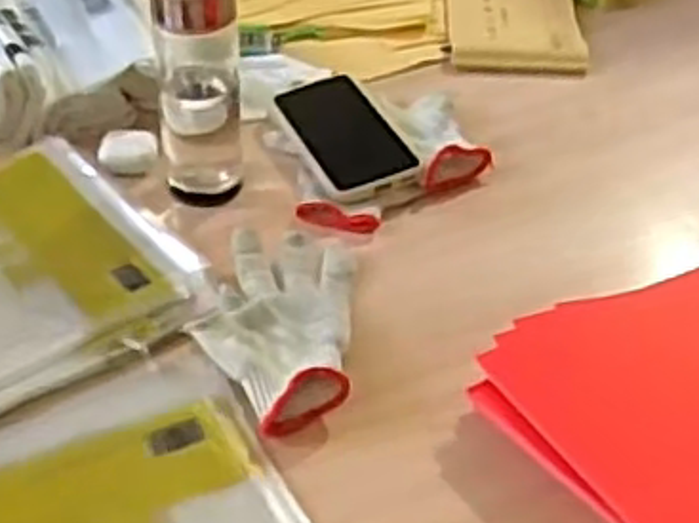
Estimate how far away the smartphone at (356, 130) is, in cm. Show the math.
Edge pixels: (311, 81), (384, 191)
Actual span across the line of sight ~ 11.4 cm
Apparent span = sqrt((384 - 311)**2 + (191 - 81)**2) = 132 px
Focal length ~ 1090 px
Distance = focal length * actual span / apparent span = 1090 * 11.4 / 132 = 94.1 cm
